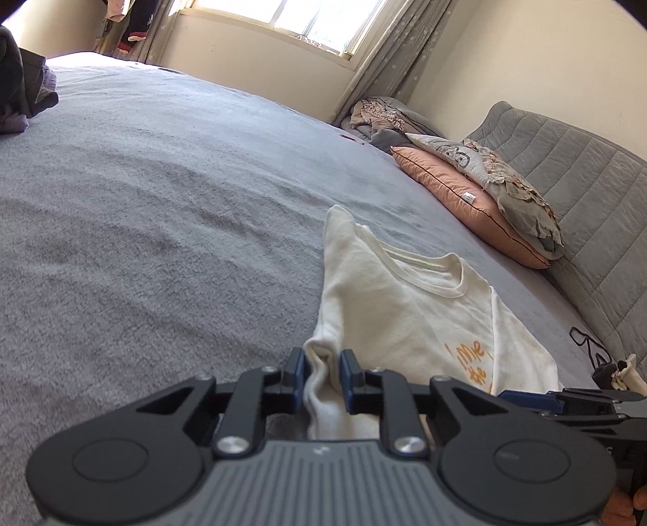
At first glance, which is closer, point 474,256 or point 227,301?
point 227,301

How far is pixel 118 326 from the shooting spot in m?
0.12

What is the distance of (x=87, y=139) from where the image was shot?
22.4 cm

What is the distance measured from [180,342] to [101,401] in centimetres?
4.9

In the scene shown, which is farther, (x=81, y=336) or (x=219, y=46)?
(x=219, y=46)

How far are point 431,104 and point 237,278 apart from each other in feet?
7.91

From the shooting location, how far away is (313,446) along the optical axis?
6.0 cm

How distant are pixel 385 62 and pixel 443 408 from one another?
8.018 ft

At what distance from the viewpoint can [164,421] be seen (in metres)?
0.06

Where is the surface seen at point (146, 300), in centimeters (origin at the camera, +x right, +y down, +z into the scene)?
(-8.8, 0.8, 13.5)

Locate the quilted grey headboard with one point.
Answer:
(587, 194)

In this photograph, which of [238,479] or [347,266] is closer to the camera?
[238,479]

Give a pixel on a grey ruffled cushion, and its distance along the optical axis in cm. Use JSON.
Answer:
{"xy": [513, 194], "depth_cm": 63.2}

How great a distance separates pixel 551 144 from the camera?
90.7 centimetres

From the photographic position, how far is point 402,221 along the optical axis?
458 millimetres

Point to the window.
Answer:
[291,21]

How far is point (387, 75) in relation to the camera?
6.151ft

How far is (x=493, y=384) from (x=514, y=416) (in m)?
0.18

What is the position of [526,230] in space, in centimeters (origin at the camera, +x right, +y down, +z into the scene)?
(55.1, -14.6, 66.7)

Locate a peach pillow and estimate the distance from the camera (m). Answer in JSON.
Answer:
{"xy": [466, 203], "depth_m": 0.717}

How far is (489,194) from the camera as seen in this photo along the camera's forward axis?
68.9cm
